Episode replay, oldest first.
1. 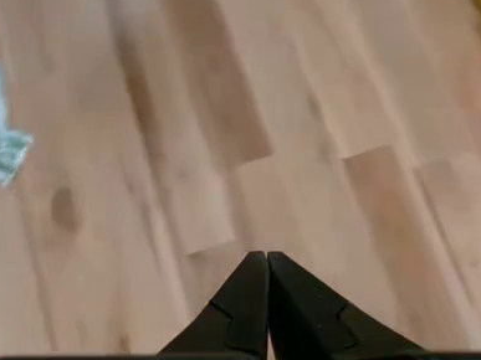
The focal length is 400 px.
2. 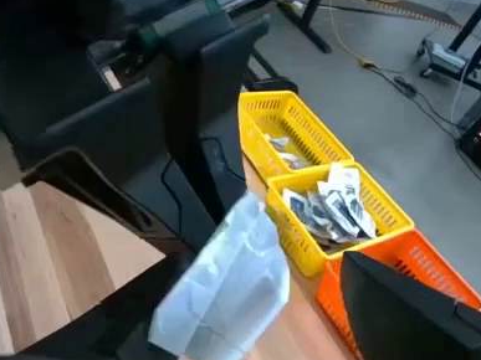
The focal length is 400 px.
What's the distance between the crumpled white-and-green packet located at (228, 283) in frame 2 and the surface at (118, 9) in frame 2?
Straight line: 0.064 m.

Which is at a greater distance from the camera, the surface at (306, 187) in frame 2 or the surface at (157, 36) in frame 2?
Looks like the surface at (306, 187) in frame 2.

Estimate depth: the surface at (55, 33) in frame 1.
It's roughly 0.319 m from the lens.

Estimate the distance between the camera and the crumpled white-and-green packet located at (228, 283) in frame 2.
0.088 m, roughly.

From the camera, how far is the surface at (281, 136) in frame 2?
0.600 m or so.

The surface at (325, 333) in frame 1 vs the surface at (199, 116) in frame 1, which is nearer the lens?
That would be the surface at (325, 333) in frame 1.

